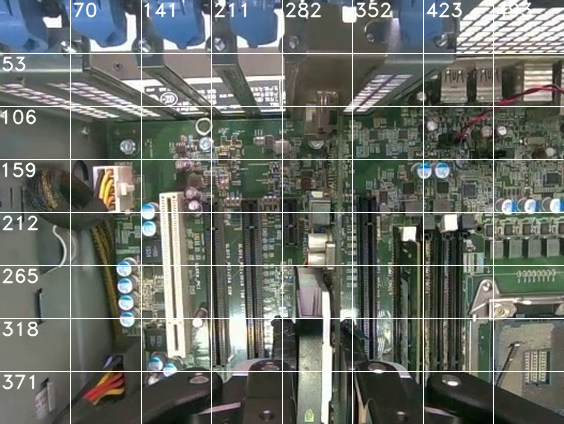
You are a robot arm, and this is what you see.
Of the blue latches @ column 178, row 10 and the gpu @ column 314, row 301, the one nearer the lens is the blue latches.
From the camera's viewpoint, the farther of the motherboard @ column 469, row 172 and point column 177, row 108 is the motherboard @ column 469, row 172.
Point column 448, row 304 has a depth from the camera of 22.8cm.
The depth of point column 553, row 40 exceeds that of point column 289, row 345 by 3.1cm.
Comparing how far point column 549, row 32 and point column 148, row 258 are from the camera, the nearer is point column 549, row 32.
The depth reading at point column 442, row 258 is 22.5cm.
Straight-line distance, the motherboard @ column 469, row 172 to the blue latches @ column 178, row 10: 17.8cm.
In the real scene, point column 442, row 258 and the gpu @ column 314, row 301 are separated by 11.3cm, point to point.
